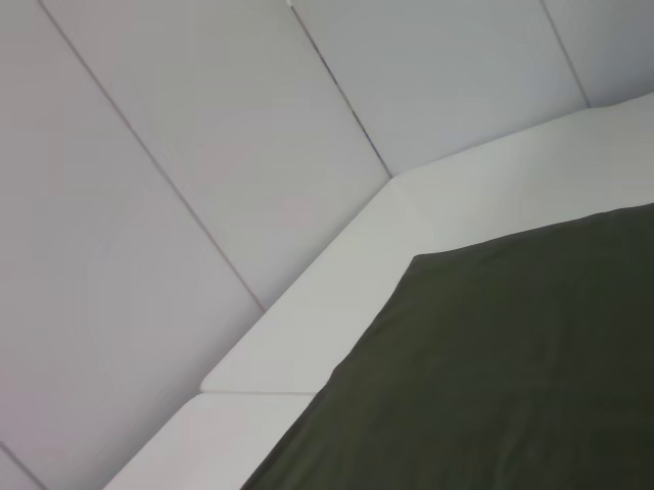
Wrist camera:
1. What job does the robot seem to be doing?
It may be handling or folding the cloth, but no action is clearly visible.
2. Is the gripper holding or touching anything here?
Nothing that can be seen
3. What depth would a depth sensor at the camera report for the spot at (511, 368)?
Roughly 20 in
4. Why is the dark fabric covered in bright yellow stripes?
It isn't striped; it's plain dark green.
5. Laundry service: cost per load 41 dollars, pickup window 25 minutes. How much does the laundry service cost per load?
The laundry service costs 41 dollars per load.
